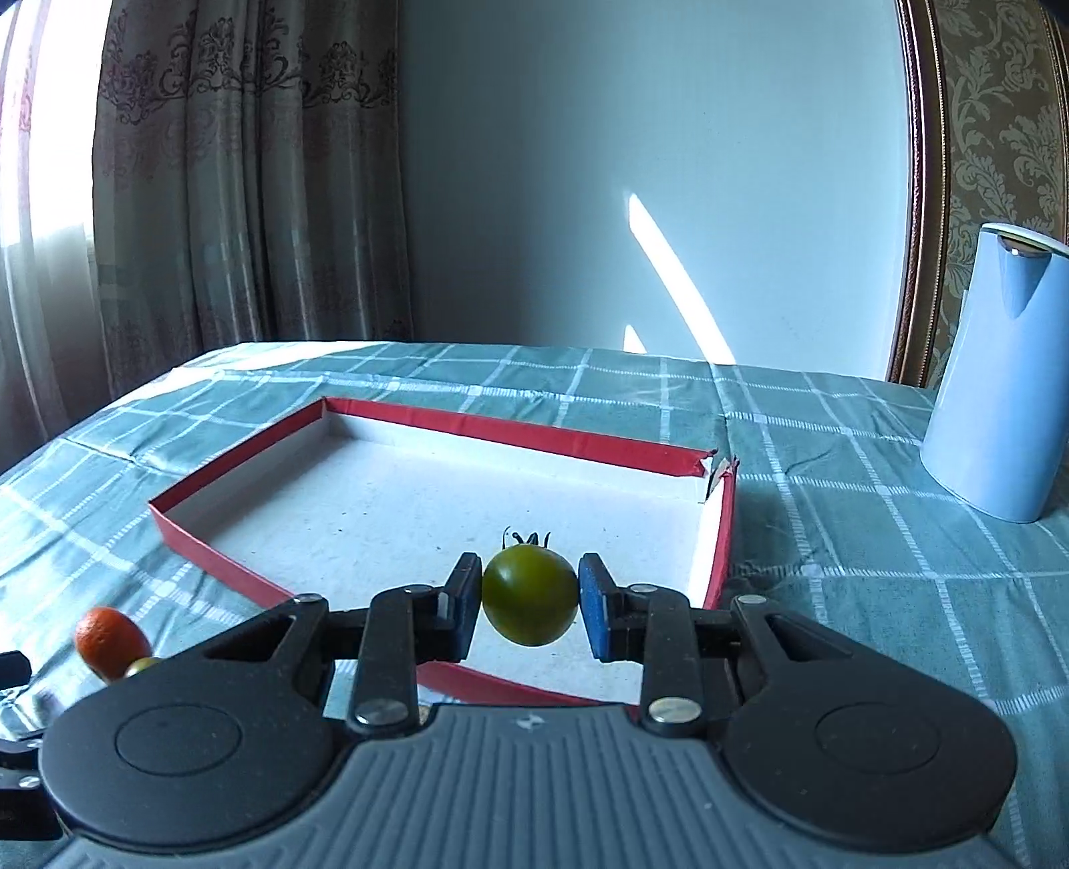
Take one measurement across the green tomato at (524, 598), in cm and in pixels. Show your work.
Actual span ≈ 2.6 cm
Endpoints: (499, 631), (560, 555)
Apparent span = √((560 − 499)² + (631 − 555)²) = 97 px
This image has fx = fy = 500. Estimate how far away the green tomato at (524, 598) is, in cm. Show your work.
Distance from the camera = focal length × actual span ÷ apparent span = 500 × 2.6 ÷ 97 = 13.4 cm
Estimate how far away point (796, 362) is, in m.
0.918
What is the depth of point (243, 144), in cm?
77.0
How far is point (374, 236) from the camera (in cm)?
120.9
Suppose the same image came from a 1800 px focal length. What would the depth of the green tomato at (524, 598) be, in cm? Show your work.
Distance from the camera = focal length × actual span ÷ apparent span = 1800 × 2.6 ÷ 97 = 48.2 cm
